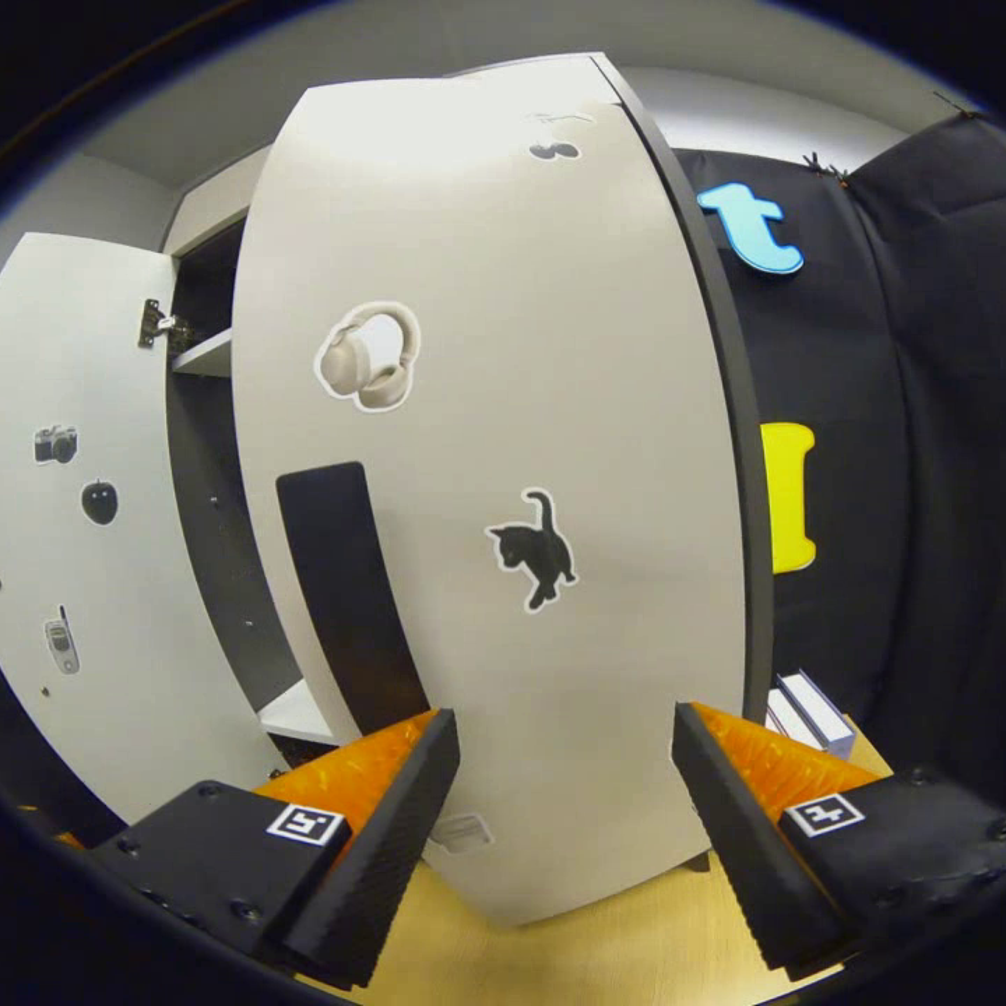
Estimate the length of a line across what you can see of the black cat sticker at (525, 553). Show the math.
Physical size ≈ 3.9 cm
Endpoints: (500, 565), (563, 538)
Apparent size = sqrt((563 - 500)^2 + (565 - 538)^2) = 69 px
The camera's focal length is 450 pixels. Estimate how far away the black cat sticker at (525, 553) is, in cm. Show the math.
Distance from the camera = focal length * physical size / apparent size = 450 * 3.9 / 69 = 25.4 cm
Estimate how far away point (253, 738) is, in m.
0.336
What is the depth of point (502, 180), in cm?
20.7
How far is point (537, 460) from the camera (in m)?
0.236
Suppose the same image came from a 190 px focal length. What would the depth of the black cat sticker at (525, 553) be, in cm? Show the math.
Distance from the camera = focal length * physical size / apparent size = 190 * 3.9 / 69 = 10.7 cm
